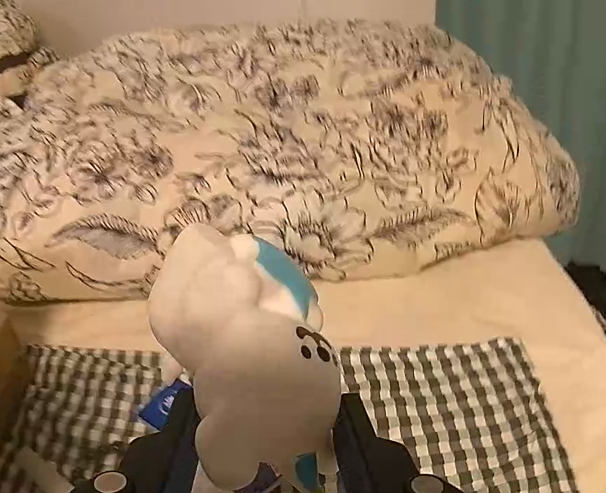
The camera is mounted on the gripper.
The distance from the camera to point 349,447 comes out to 93 millimeters.
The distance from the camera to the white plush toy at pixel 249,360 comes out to 97 millimeters.
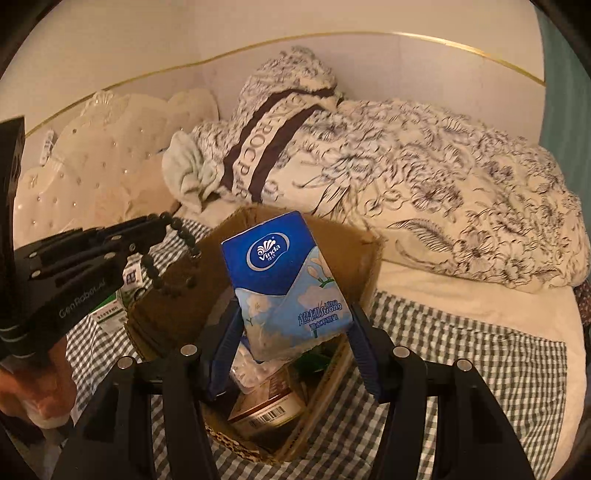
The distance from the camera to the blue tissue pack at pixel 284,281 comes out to 113 millimeters.
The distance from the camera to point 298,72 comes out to 594 millimeters.
